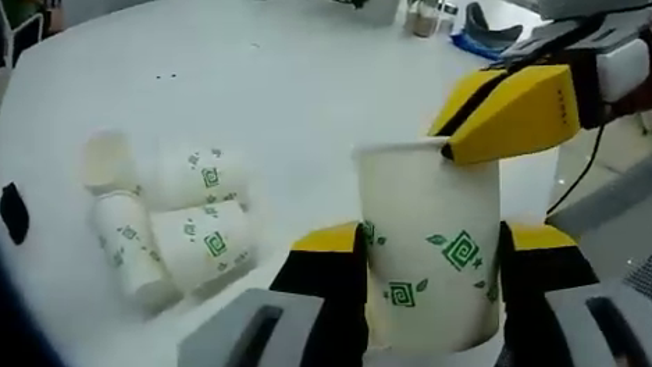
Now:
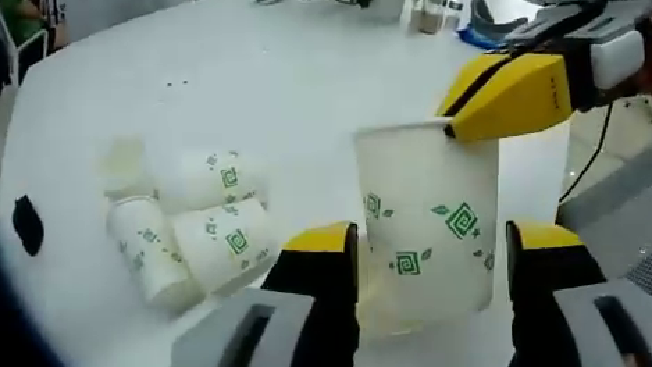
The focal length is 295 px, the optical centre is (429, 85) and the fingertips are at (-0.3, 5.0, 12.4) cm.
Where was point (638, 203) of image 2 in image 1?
[629, 218]
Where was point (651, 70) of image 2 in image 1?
[648, 88]
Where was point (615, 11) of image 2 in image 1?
[615, 23]
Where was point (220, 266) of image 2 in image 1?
[197, 267]
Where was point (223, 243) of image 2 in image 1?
[201, 245]
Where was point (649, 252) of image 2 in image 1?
[638, 266]
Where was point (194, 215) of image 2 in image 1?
[174, 215]
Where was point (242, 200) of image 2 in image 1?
[222, 202]
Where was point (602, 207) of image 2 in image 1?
[593, 219]
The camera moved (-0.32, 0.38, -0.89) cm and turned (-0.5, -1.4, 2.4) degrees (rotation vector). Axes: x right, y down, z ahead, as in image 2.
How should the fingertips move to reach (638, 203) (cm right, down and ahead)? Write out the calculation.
Same point in image 1: (629, 218)
Lens distortion: too large to triangulate
Estimated depth ≈ 23.4 cm
Right of the camera ≈ 22.0 cm
Down from the camera ≈ 12.4 cm
Offset = (right, down, depth) - fingertips = (22.0, 12.4, 23.4) - (-0.3, 5.0, 12.4) = (22.3, 7.4, 11.0) cm
Between the fingers? no
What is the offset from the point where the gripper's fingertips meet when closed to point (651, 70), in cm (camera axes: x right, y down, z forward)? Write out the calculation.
Same point in image 1: (648, 88)
Lens distortion: too large to triangulate
Estimated depth ≈ 17.4 cm
Right of the camera ≈ 16.5 cm
Down from the camera ≈ -1.2 cm
Offset = (right, down, depth) - fingertips = (16.5, -1.2, 17.4) - (-0.3, 5.0, 12.4) = (16.8, -6.2, 5.0) cm
Between the fingers? no
